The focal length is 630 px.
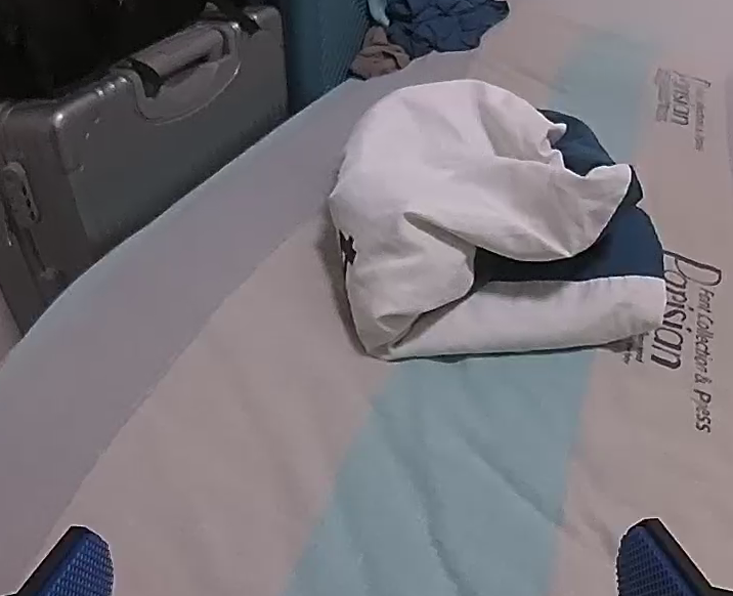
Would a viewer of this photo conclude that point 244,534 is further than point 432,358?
No

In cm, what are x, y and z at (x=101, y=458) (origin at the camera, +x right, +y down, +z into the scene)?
(-16.7, 9.8, 36.4)

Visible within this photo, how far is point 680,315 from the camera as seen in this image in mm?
509

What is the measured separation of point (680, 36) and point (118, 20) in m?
0.98

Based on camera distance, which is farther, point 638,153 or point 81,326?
point 638,153

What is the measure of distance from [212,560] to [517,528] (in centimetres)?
17.4

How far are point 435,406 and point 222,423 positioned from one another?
0.14m

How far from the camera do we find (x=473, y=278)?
0.44 m

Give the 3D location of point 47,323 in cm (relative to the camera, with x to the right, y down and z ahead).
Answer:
(-28.0, 1.7, 50.7)

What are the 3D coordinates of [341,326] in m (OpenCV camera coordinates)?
(-0.018, 0.021, 0.466)

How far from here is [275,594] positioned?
0.997ft

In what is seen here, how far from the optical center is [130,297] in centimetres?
51.0

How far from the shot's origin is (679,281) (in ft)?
1.81

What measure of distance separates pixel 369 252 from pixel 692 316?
0.30 m

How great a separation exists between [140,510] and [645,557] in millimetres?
312

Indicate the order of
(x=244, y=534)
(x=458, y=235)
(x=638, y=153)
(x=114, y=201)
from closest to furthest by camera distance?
1. (x=244, y=534)
2. (x=458, y=235)
3. (x=114, y=201)
4. (x=638, y=153)

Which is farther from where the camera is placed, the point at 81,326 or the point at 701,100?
the point at 701,100

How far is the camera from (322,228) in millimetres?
569

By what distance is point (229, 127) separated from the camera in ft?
2.59

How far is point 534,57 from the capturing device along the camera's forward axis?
3.205 ft

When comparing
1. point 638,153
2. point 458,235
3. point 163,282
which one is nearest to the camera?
point 458,235

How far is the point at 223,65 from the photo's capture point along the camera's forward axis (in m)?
0.74

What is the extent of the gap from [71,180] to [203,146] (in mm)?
210
